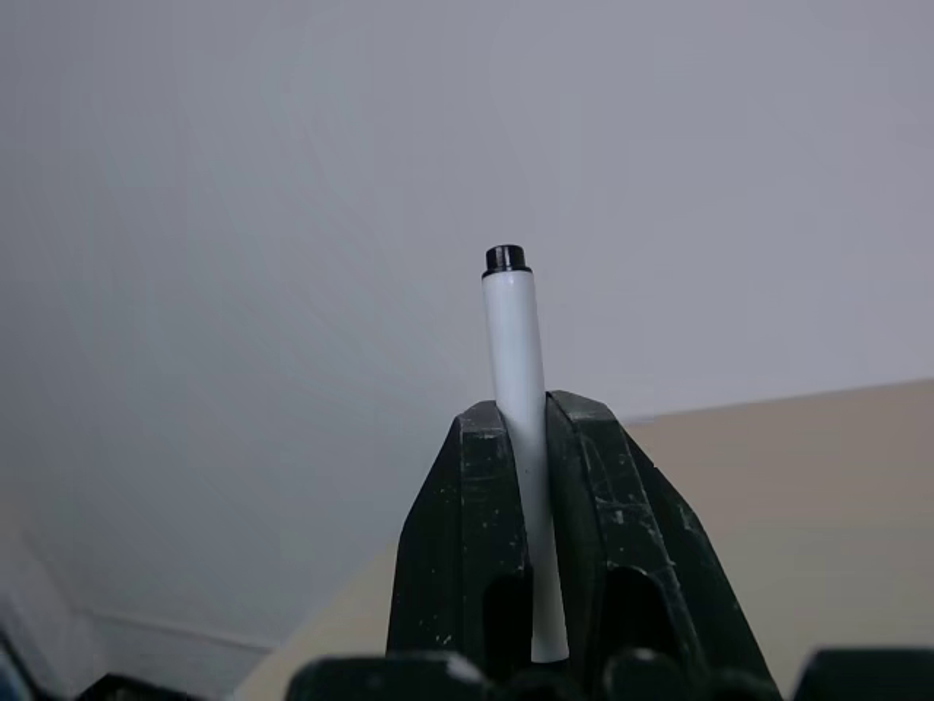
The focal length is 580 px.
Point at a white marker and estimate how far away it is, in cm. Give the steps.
Pixel: (517, 380)
Edge pixels: (504, 245), (546, 662)
Apparent size = √((546 - 504)² + (662 - 245)²) = 419 px
Physical size ≈ 6.4 cm
Depth = focal length × physical size / apparent size = 580 × 6.4 / 419 = 8.9 cm
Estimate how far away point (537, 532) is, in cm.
8.5
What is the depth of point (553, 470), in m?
0.084
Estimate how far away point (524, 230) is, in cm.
57.5
